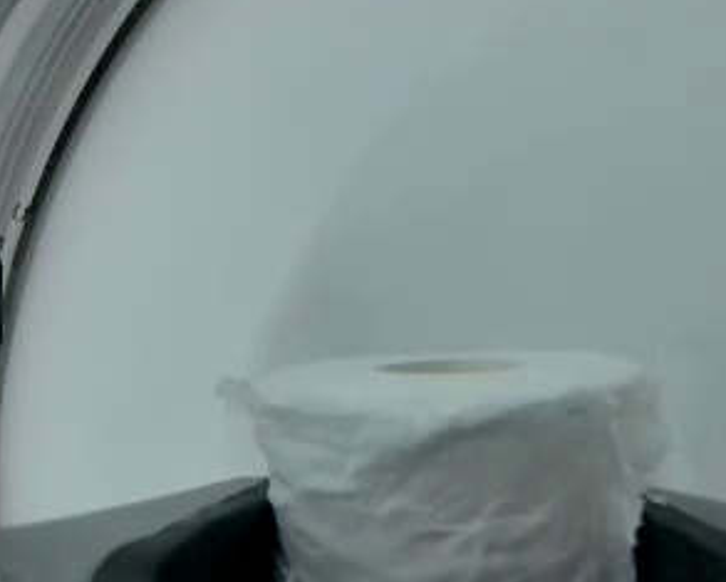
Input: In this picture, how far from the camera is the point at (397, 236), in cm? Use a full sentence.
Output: Seen from the camera, the point at (397, 236) lies at a depth of 28.8 centimetres.
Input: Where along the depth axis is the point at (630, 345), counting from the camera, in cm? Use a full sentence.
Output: Looking through the camera, the point at (630, 345) is about 17.5 centimetres away.
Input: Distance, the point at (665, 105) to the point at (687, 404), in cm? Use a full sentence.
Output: The direct distance between the point at (665, 105) and the point at (687, 404) works out to 19.7 centimetres.
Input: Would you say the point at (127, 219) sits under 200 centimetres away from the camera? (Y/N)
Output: Y
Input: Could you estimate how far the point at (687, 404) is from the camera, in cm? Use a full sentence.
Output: The estimated depth of the point at (687, 404) from the camera is 14.9 centimetres.
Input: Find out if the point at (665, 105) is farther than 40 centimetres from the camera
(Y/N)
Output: N
